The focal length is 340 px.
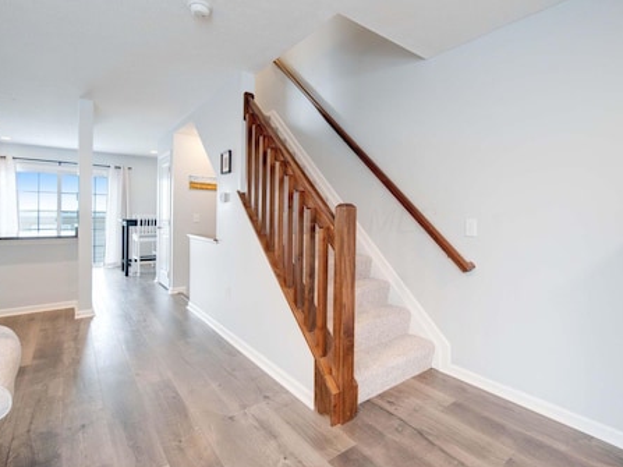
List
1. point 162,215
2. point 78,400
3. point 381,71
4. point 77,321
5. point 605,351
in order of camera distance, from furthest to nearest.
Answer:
1. point 162,215
2. point 77,321
3. point 381,71
4. point 78,400
5. point 605,351

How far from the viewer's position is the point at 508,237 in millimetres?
1962

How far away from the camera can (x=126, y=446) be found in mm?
1769

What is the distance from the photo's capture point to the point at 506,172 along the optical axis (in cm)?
195

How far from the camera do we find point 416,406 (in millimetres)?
1965

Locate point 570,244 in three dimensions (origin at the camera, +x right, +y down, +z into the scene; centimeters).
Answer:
(141, 6, 170)

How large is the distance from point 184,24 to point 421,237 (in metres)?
2.17

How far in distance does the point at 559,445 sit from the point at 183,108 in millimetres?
4378

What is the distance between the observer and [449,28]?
6.53 ft

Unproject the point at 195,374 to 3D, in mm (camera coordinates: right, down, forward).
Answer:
(-777, 968, 2497)

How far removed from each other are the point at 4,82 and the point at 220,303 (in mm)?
2940

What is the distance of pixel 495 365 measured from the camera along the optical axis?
6.76 ft

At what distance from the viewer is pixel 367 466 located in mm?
1532

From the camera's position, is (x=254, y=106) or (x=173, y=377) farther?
(x=254, y=106)

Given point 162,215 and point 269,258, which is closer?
point 269,258

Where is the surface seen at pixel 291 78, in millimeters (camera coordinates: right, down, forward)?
(-200, -1802, 3911)

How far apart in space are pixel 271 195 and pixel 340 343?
47.7 inches

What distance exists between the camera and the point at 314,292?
2.22 m

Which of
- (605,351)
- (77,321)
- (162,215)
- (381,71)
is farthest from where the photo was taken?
(162,215)

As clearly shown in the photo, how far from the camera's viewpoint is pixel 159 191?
6001mm

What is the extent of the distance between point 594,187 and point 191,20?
2543mm

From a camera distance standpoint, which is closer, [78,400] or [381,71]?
[78,400]

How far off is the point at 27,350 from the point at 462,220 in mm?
3535
